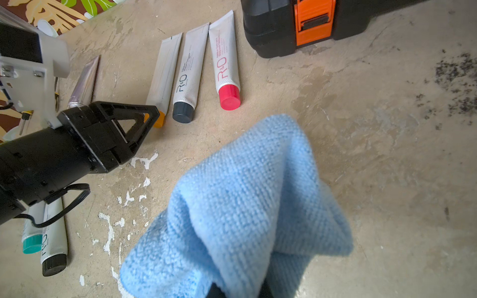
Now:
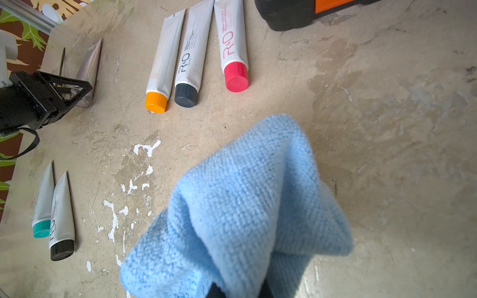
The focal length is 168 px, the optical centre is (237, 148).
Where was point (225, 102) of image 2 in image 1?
[219, 119]
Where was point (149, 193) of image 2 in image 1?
[146, 204]
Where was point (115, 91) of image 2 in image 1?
hidden
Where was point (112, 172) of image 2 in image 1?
[108, 185]
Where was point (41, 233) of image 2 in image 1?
[31, 249]
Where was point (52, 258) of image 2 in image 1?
[44, 274]
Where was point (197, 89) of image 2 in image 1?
[194, 106]
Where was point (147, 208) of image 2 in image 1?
[144, 219]
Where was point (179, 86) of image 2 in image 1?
[177, 104]
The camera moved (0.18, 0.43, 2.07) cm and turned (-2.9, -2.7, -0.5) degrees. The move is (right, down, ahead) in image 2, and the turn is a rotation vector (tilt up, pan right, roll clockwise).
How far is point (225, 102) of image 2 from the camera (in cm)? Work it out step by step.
Match in image 1: (219, 119)
Lens distortion: small
Corrected for the turn = (219, 119) rotated by (2.9, 2.7, 0.5) degrees = (227, 110)
Shift in y = 110 - 102 = 8 px, too small to triangulate
Depth: about 22.1 cm
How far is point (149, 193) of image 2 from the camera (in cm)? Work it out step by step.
Match in image 1: (146, 204)
Lens distortion: small
Corrected for the turn = (146, 204) rotated by (2.9, 2.7, 0.5) degrees = (157, 193)
Shift in x = 157 - 149 = 8 px, too small to triangulate
Depth: about 25.1 cm
